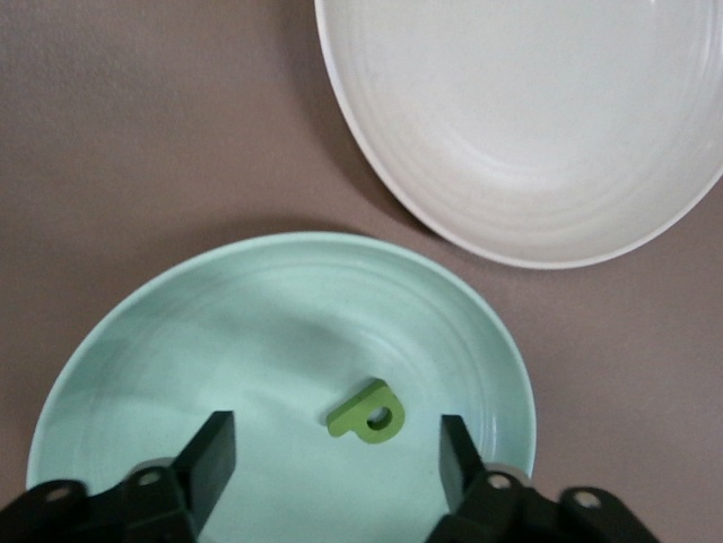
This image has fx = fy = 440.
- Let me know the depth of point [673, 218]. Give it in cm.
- 18.8 cm
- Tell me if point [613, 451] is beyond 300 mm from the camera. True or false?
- False
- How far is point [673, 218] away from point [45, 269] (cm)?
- 25.5 cm
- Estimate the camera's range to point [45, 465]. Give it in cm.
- 15.2 cm
